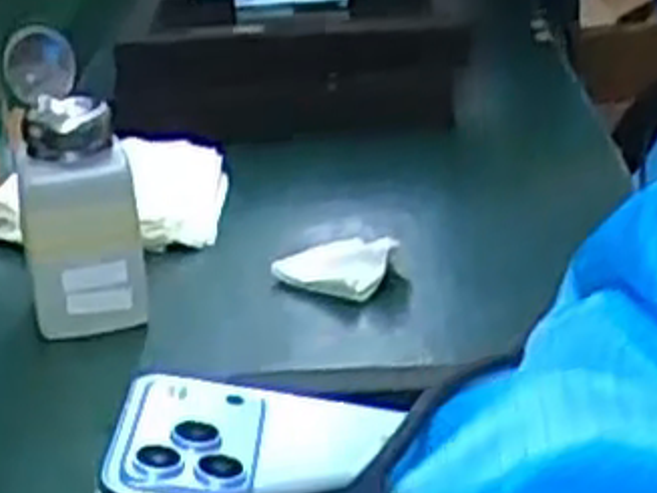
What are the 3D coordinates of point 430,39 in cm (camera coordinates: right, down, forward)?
(6.0, -12.3, 84.3)

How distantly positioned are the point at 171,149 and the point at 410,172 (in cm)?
14.0

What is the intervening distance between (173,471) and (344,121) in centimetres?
43.9

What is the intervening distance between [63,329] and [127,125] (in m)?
0.223

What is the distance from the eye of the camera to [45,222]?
596mm

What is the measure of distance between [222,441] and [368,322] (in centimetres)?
18.2

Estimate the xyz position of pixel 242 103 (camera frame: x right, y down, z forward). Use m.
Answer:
(-0.052, -0.086, 0.845)

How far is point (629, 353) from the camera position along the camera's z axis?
320mm

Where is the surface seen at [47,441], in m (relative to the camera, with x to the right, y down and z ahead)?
(-0.113, 0.078, 0.556)

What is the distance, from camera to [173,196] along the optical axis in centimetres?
81.2

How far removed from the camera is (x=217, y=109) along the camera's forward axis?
838mm

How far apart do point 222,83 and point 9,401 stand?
31.3 centimetres

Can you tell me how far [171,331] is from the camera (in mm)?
626

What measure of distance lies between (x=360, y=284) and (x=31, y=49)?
0.600ft

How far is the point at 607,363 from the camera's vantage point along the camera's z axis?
316 mm

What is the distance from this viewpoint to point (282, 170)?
0.800 metres

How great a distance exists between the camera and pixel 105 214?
0.603 metres

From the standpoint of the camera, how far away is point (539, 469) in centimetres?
26.4
